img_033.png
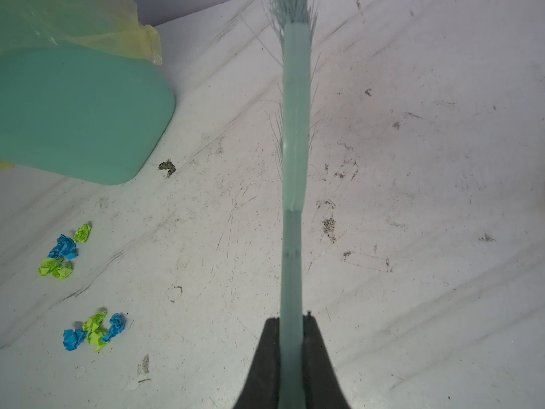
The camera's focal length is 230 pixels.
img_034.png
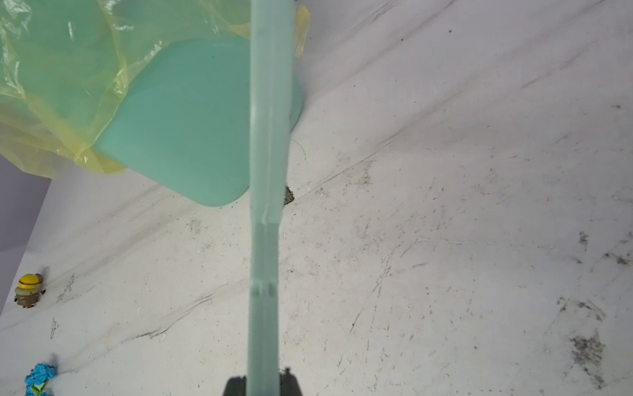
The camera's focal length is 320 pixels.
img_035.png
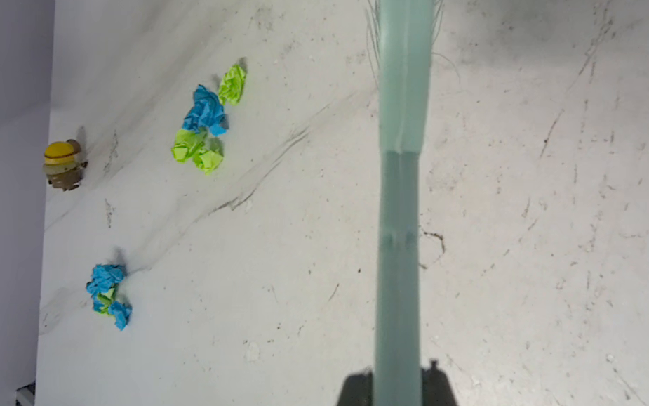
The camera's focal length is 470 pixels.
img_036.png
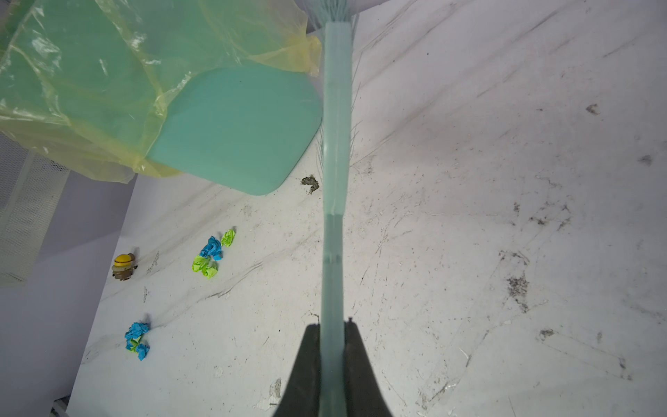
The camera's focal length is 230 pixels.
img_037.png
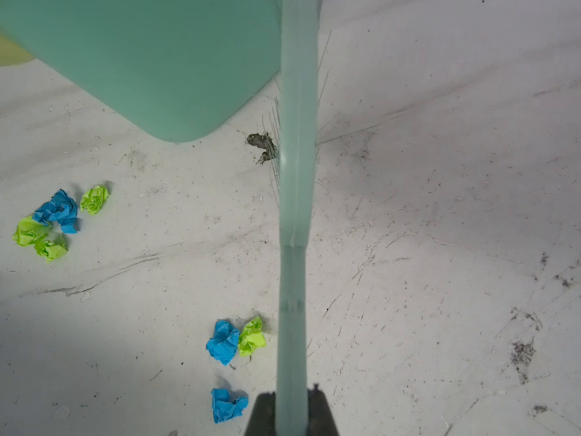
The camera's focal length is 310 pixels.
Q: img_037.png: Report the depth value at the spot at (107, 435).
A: Maybe 256 millimetres.
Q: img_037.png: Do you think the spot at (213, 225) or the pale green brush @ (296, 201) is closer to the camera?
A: Going with the pale green brush @ (296, 201).
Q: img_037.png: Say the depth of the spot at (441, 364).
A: I'd estimate 234 millimetres.
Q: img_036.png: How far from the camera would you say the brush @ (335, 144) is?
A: Looks like 84 millimetres.
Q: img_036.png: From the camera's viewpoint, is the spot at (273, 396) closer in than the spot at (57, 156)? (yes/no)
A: no
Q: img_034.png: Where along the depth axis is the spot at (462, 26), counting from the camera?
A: Estimated at 348 millimetres.
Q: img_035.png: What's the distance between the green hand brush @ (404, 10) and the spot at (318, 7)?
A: Just about 232 millimetres.
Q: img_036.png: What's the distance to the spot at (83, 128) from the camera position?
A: The depth is 168 millimetres.
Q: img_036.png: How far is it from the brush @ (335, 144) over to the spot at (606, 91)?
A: I get 294 millimetres.
